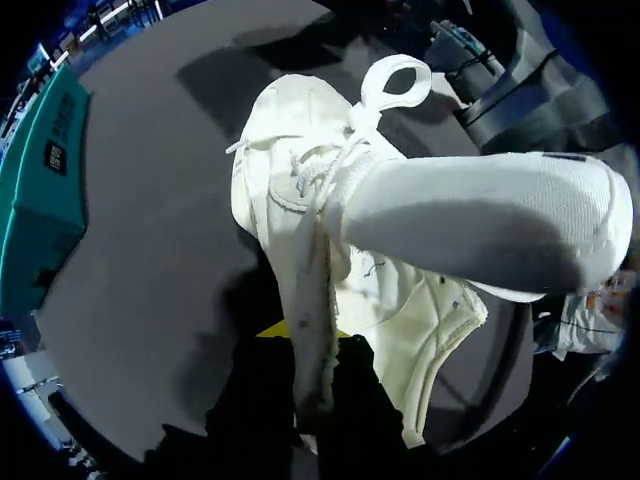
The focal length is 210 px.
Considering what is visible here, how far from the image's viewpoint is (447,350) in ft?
0.597

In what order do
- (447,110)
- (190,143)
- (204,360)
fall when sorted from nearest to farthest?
(204,360), (190,143), (447,110)

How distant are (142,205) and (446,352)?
15.33 inches

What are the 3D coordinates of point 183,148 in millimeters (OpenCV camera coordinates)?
(-154, -108, 200)

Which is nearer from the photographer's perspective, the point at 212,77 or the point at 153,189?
the point at 153,189

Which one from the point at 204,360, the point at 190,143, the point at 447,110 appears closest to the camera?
the point at 204,360

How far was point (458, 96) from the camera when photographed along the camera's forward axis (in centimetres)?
63.5

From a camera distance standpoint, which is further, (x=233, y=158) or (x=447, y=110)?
(x=447, y=110)

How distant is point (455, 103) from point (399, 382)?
1.009 metres

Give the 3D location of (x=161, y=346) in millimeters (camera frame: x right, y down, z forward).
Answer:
(-170, 120, 169)

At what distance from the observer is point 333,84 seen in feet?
0.792

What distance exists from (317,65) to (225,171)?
222 millimetres

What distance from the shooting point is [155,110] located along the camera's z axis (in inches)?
7.78

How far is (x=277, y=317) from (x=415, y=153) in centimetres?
26.3

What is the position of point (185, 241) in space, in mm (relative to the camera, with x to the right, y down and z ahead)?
(-131, 2, 189)

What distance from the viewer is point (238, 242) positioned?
19.8 cm

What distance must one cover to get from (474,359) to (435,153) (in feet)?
1.081

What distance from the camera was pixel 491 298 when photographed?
235 millimetres

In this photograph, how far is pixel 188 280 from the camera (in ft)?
0.608

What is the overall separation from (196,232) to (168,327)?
0.110 meters

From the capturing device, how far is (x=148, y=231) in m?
0.183

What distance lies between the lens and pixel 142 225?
0.182 metres

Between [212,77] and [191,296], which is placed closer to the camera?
[191,296]
